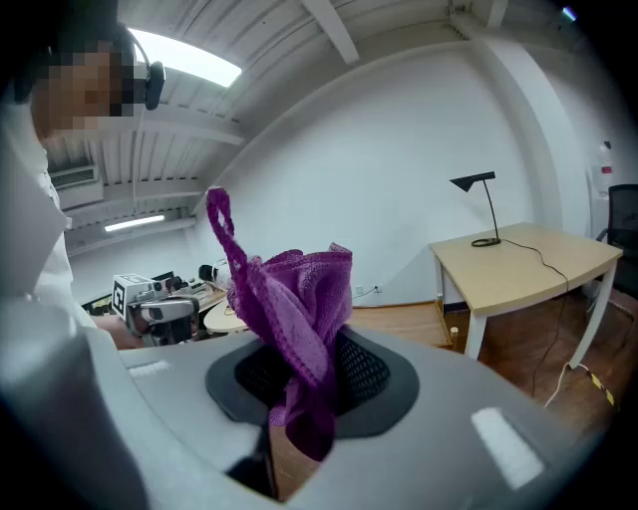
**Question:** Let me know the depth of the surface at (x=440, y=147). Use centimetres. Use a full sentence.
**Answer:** Measured from the camera, the surface at (x=440, y=147) is 91.0 centimetres away.

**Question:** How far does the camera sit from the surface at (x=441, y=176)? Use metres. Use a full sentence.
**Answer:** The distance between the lens and the surface at (x=441, y=176) is 0.981 metres.

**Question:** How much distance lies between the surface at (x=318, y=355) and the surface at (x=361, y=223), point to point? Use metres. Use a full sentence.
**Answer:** As the crow flies, the surface at (x=318, y=355) to the surface at (x=361, y=223) is 1.467 metres.

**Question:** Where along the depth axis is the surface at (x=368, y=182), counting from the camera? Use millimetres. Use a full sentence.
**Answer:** The distance from the camera to the surface at (x=368, y=182) is 1308 millimetres.

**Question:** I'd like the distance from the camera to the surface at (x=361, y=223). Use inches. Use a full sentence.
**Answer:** In this image, the depth of the surface at (x=361, y=223) is roughly 56.8 inches.

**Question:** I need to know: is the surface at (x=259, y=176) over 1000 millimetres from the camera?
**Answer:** yep

